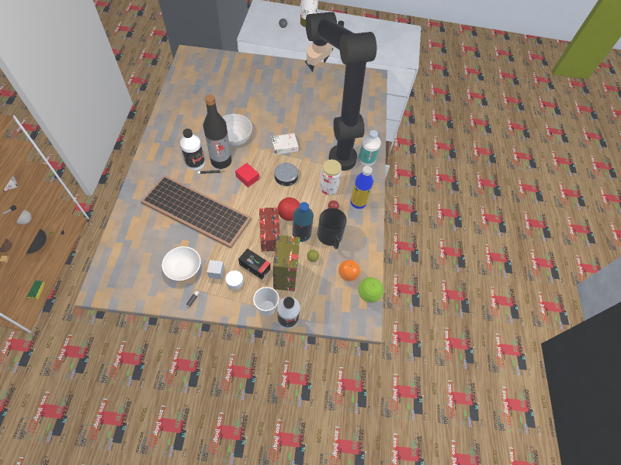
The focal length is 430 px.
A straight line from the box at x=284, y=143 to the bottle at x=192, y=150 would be 34 cm long.
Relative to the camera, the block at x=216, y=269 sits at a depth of 132 cm.
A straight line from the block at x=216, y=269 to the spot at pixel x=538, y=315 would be 175 cm long.
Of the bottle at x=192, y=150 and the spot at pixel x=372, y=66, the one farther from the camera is the spot at pixel x=372, y=66.
